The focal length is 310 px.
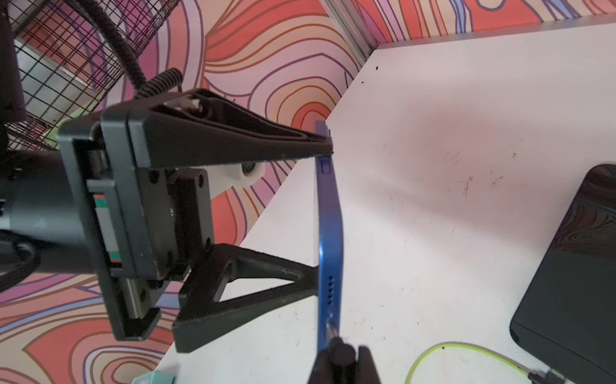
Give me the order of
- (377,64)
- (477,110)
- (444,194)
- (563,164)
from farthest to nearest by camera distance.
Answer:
(377,64) > (477,110) > (444,194) > (563,164)

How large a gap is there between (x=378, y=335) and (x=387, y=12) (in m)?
0.497

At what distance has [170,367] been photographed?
483 millimetres

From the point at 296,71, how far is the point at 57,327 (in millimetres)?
514

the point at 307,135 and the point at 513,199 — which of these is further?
the point at 513,199

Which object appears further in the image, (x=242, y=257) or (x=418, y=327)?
(x=418, y=327)

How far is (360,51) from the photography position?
2.045 feet

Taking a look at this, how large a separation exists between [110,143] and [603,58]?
402 mm

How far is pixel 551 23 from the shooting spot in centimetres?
34.6

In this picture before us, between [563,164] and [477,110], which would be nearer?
[563,164]

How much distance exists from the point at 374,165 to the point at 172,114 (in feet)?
1.018

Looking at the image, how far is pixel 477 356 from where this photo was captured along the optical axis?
0.223 metres

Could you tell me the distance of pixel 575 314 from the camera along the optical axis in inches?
7.46

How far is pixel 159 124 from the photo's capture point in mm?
126

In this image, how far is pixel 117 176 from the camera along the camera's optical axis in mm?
133

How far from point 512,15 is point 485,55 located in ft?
0.229

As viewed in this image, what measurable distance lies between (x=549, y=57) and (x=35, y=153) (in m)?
0.439

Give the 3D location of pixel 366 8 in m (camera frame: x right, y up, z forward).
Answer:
(0.111, 0.319, 0.565)

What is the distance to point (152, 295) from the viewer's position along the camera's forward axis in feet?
0.573

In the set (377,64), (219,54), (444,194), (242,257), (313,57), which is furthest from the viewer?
(313,57)

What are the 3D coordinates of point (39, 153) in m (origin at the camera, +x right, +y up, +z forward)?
(-0.128, 0.018, 0.169)

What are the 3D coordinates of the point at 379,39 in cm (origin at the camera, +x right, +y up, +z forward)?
(14.6, 28.5, 60.6)

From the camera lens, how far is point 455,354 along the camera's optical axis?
0.233 metres
